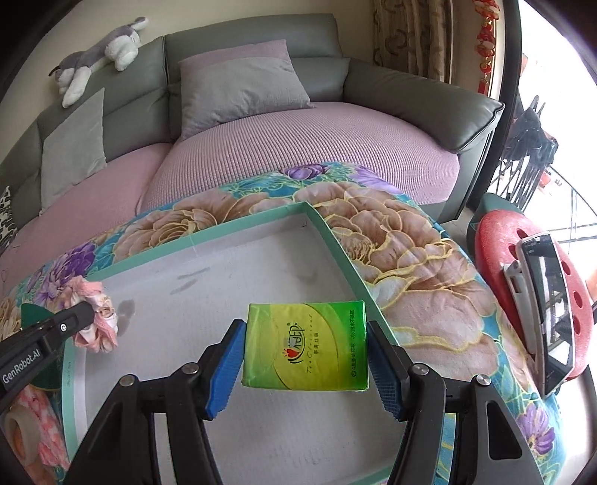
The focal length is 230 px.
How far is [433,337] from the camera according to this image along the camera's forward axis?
5.50 inches

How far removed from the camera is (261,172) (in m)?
0.361

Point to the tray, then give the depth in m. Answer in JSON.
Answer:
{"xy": [238, 224], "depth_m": 0.211}

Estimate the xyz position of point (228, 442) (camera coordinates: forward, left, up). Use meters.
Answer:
(0.113, 0.050, -0.120)

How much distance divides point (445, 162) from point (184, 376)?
25.70 inches

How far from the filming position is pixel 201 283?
19.8 cm

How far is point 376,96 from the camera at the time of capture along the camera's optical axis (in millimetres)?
619

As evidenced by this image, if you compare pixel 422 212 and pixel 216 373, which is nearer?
pixel 216 373

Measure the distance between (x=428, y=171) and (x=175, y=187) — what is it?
0.553m

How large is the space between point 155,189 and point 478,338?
53.4cm

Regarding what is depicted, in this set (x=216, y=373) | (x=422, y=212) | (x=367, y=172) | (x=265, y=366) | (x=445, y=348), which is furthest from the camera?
(x=367, y=172)

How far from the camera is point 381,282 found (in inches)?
7.01

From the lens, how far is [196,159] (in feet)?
1.332

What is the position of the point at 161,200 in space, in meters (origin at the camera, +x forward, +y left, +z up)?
(0.348, 0.256, 0.114)

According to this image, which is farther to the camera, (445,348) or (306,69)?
(306,69)

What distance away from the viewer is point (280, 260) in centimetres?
21.1

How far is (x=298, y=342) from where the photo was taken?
10.6 cm

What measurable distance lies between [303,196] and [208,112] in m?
0.498

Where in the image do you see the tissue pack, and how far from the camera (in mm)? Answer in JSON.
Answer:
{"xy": [304, 347], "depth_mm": 104}
